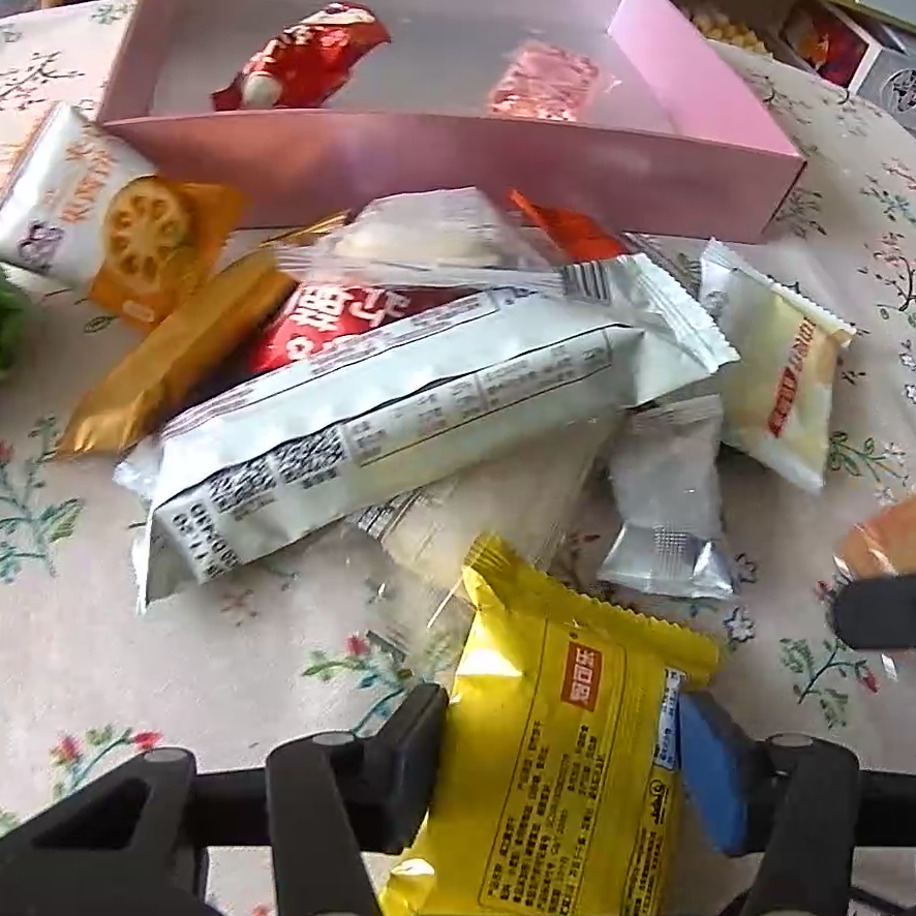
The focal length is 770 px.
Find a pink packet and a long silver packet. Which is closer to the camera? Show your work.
Pink packet: pixel (542, 80), depth ~ 26.5 cm
Long silver packet: pixel (402, 438), depth ~ 15.2 cm
Comparison: 15.2 < 26.5
Answer: long silver packet
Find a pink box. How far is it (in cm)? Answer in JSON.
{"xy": [463, 158], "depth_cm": 22.2}
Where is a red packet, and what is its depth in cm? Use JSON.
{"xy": [308, 56], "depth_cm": 23.0}
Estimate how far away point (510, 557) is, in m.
0.160
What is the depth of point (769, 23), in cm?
127.6
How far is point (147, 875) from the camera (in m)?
0.062
